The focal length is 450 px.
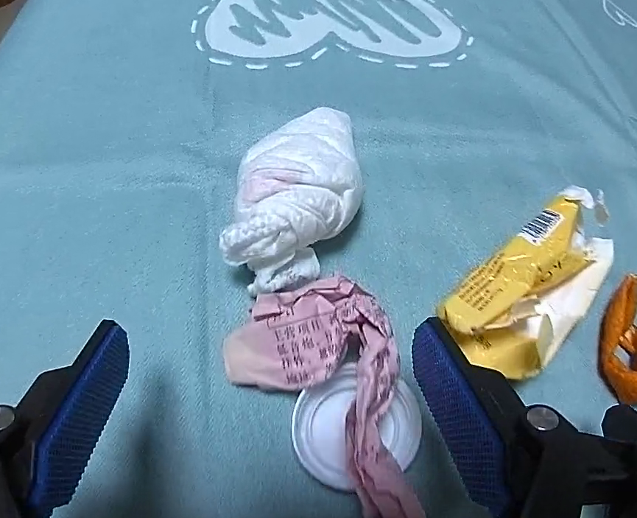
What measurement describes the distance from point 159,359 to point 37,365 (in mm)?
48

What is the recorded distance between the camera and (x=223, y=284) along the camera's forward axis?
0.533ft

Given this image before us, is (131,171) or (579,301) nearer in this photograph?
(579,301)

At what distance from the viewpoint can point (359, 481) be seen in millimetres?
122

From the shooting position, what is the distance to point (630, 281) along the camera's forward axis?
0.525 ft

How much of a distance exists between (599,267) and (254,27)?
0.216 meters

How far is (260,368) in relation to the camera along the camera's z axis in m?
0.138

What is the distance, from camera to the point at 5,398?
0.131 meters

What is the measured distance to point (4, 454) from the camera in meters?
0.060

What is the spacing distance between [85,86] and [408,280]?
0.610 ft

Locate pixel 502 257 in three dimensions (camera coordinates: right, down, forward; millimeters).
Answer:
(68, 1, 159)

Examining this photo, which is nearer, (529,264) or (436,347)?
(436,347)

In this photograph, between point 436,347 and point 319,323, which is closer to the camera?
point 436,347

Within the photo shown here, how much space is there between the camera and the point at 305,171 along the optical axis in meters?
0.154

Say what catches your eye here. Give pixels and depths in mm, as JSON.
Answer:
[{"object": "crumpled pink paper", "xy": [317, 347], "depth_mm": 134}, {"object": "blue tablecloth", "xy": [96, 155], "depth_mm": 183}, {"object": "yellow wrapper", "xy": [523, 288], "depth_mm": 150}, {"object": "white lid", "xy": [331, 443], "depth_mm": 138}, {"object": "white tied bag", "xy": [302, 192], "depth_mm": 150}]

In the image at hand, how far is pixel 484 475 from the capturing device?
3.04 inches

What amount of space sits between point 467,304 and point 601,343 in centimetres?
7.5

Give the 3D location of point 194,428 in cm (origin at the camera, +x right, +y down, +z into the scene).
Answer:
(-3.9, 5.6, 13.8)
